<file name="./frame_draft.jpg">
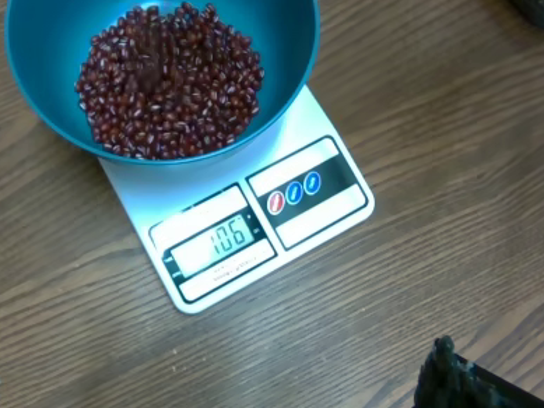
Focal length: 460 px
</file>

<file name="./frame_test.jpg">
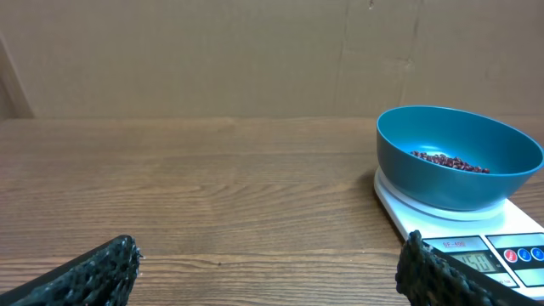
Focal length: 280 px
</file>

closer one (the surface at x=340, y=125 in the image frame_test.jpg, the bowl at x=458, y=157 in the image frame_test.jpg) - the bowl at x=458, y=157 in the image frame_test.jpg
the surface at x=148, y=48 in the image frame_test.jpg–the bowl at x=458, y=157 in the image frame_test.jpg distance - 0.57m
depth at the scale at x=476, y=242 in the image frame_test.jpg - 0.28m
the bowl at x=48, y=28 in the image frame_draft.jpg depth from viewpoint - 0.26m
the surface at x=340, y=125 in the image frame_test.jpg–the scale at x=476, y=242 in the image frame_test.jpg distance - 0.33m
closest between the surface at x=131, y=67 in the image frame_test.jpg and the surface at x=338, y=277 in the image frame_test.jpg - the surface at x=338, y=277 in the image frame_test.jpg
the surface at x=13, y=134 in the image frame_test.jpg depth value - 0.53m
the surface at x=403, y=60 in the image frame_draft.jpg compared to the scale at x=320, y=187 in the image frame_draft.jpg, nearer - the scale at x=320, y=187 in the image frame_draft.jpg
